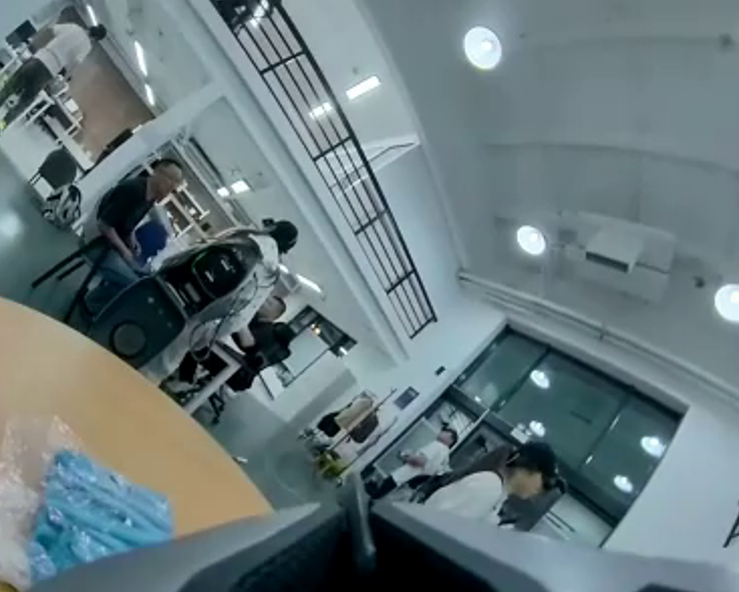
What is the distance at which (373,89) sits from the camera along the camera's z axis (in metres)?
5.338

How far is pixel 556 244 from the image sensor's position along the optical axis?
4.620 metres

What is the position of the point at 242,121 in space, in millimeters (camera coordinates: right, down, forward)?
(-1449, -2104, 3285)

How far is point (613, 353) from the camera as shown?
12.861 ft

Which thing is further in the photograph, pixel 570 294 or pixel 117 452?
pixel 570 294

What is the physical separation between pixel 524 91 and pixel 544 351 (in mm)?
4081

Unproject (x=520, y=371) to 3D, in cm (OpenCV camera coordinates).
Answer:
(260.2, 122.2, 479.7)

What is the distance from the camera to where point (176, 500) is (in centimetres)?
40.6

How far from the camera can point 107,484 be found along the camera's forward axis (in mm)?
262

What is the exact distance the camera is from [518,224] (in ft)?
16.919

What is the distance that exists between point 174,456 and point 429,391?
15.459ft

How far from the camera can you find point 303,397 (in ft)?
16.991

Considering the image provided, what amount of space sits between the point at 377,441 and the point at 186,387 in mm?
3203

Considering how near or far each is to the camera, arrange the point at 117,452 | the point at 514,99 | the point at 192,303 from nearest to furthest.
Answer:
1. the point at 117,452
2. the point at 192,303
3. the point at 514,99

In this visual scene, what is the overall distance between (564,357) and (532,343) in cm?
63.9

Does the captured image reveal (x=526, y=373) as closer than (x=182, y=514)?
No

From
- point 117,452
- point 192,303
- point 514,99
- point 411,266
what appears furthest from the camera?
point 411,266

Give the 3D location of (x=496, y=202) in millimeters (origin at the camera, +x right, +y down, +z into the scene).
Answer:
(2272, -1736, 5323)

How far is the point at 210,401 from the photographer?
253.9cm

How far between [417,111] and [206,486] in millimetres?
5395

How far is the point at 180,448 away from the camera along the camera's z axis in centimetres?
56.3

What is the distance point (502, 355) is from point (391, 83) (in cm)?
519.7

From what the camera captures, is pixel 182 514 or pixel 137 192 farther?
pixel 137 192
